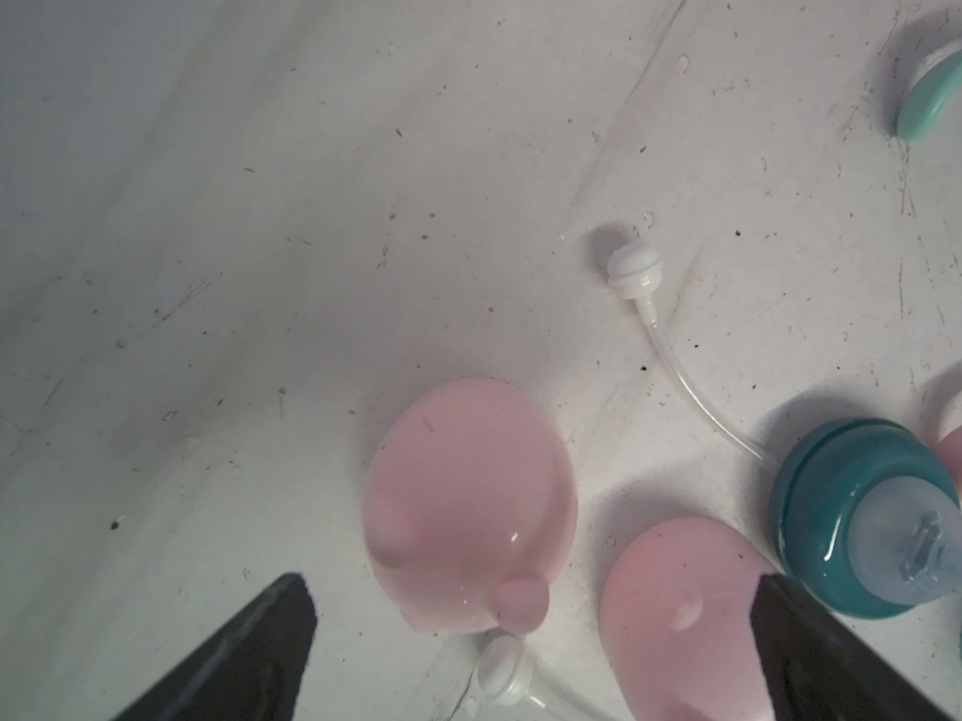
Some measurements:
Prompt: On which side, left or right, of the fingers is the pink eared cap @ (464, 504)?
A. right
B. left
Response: B

